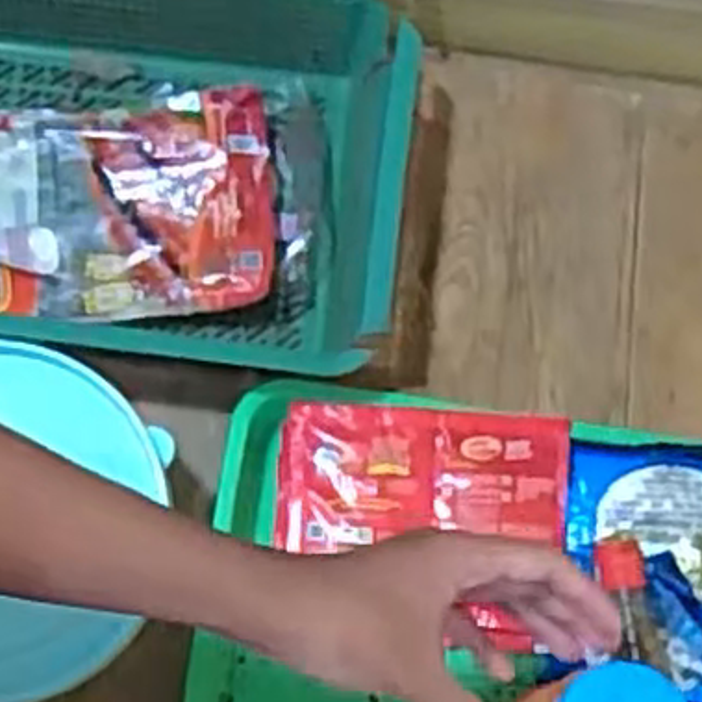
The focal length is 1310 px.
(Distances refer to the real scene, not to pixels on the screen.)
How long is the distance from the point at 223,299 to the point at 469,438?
171mm

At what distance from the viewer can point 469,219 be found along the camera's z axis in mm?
879

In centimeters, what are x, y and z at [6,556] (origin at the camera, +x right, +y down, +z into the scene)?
(-13.4, 8.0, 49.6)

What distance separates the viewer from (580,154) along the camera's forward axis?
909mm

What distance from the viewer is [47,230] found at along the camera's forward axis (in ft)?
2.698

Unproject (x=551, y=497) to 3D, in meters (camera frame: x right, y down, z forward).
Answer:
(0.117, 0.086, 0.773)

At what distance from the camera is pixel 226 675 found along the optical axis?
2.433 ft

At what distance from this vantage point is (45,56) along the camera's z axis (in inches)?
34.59

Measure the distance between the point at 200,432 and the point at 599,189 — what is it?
31.5cm

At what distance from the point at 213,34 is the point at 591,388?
13.32 inches

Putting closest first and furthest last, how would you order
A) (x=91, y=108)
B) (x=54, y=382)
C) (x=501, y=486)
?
(x=54, y=382)
(x=501, y=486)
(x=91, y=108)

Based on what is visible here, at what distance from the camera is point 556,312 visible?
2.848ft

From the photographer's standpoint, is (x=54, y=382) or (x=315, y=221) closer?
(x=54, y=382)

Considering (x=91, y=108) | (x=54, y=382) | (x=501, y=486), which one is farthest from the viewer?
(x=91, y=108)

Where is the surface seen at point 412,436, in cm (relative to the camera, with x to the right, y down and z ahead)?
(3.5, 5.0, 76.6)

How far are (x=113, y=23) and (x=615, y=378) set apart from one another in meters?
0.402

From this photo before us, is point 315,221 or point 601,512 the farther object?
point 315,221

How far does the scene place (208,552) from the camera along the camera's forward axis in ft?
1.703

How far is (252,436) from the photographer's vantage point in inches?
31.16

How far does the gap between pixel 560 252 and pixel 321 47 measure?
0.684ft

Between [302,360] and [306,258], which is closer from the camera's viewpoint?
[302,360]

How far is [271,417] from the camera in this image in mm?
787

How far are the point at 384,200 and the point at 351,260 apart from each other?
1.71 inches
